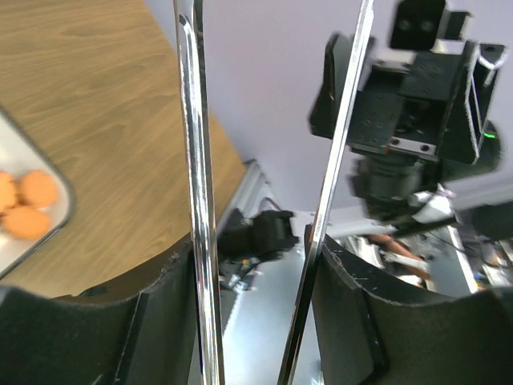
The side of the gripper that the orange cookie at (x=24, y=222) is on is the left.
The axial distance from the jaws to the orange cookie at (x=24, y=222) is 3.9 inches.
